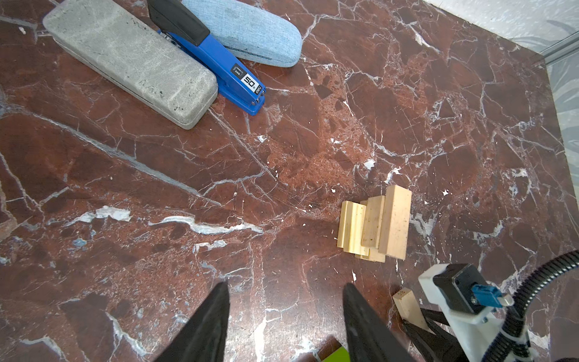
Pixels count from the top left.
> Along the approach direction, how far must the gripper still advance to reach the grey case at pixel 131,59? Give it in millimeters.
Around 190 mm forward.
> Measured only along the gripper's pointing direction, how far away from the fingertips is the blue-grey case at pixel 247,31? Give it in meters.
The blue-grey case at pixel 247,31: 0.253 m.
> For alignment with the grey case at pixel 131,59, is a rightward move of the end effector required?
no
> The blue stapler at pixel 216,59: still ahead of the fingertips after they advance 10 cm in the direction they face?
yes
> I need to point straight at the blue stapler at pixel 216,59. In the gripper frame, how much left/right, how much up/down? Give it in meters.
Go 0.080 m to the left and 0.099 m up.
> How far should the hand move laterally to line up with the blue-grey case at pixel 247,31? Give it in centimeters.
Close to 4.8 cm to the left.
